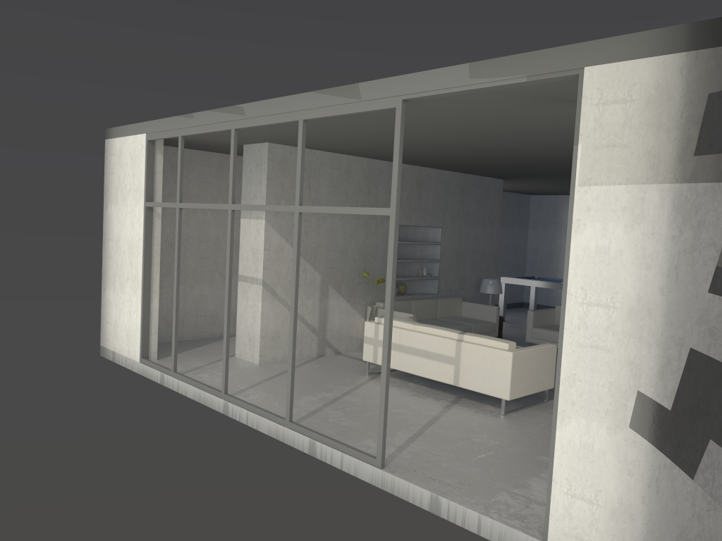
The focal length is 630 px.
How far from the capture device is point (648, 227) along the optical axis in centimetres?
294

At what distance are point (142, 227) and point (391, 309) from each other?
3762 millimetres

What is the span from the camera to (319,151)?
292 inches

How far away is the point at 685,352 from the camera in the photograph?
2.83m

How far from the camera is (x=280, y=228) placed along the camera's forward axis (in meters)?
7.14

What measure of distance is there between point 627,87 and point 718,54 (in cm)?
40

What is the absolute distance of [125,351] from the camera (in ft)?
23.5

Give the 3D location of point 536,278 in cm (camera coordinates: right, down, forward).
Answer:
(339, 16, 1210)

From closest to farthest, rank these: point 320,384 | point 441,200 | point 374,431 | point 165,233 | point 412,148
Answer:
point 374,431
point 320,384
point 412,148
point 165,233
point 441,200

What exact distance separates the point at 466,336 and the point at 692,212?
10.9 feet

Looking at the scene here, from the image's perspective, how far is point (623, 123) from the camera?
3.02m

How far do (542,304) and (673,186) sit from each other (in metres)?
11.1

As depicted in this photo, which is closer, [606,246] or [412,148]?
[606,246]

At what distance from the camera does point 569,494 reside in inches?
128

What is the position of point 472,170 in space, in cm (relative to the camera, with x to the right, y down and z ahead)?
(158, -142, 882)

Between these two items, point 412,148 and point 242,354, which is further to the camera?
point 242,354

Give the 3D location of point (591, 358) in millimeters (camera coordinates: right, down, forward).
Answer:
(1163, 446, 3150)

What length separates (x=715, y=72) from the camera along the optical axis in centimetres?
273

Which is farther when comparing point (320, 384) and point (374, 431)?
point (320, 384)

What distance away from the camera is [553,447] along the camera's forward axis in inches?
131

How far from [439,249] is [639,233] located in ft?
20.4

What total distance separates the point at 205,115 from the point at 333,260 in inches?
102

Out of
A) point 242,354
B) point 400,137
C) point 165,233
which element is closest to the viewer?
point 400,137
